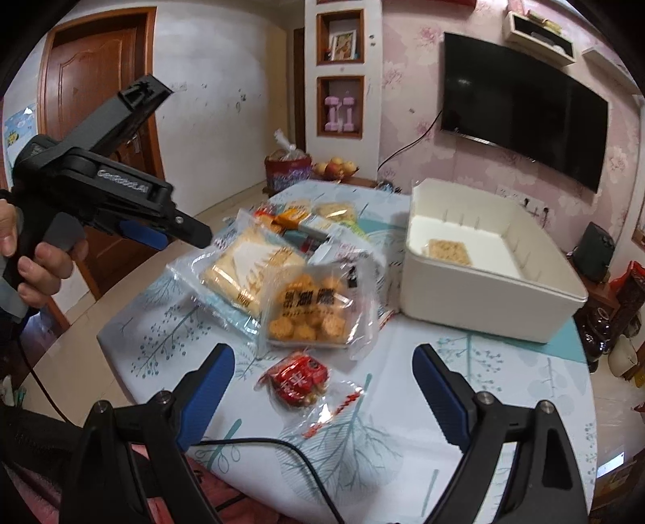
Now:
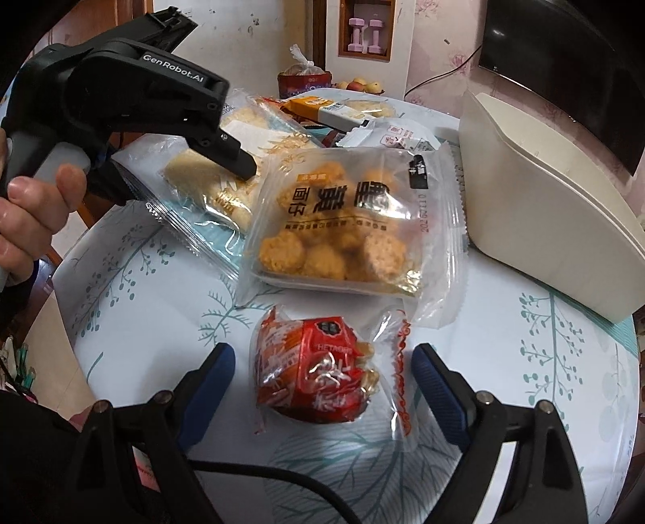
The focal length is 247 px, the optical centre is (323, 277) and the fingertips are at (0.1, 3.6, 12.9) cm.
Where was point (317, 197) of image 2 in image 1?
[298, 297]
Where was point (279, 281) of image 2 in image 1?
[280, 343]
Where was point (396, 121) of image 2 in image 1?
[347, 236]
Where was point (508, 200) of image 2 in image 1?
[412, 283]
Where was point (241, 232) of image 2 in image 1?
[254, 317]
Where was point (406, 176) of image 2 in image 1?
[345, 281]
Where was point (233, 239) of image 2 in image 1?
[249, 321]
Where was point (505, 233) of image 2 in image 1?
[416, 303]
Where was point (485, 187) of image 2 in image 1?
[405, 273]
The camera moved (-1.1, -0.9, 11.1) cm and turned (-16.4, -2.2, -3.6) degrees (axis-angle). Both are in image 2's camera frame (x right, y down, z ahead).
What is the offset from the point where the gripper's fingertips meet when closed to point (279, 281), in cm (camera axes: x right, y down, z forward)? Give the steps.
Same point in image 1: (280, 343)
Lens distortion: too large to triangulate
Estimated depth ≈ 11.9 cm
Right of the camera = (x - centre x) · depth / focal length = (279 - 323) · 11.9 / 247 = -2.1 cm
Down from the camera = (y - centre y) · depth / focal length = (281 - 277) · 11.9 / 247 = 0.2 cm
Offset = (right, down, depth) - fingertips = (-2.1, 0.2, 11.9) - (0.1, 3.6, 12.9) = (-2.2, -3.4, -1.0) cm
Would the fingertips close on that exact spot? no
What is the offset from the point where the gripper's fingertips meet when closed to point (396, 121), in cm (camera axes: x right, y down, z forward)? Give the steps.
Same point in image 1: (347, 236)
Lens distortion: too large to triangulate
Estimated depth ≈ 14.9 cm
Right of the camera ≈ 5.4 cm
Down from the camera ≈ -11.5 cm
Offset = (right, down, depth) - fingertips = (5.4, -11.5, 14.9) - (0.1, 3.6, 12.9) = (5.3, -15.1, 2.0) cm
Would the fingertips close on that exact spot? no
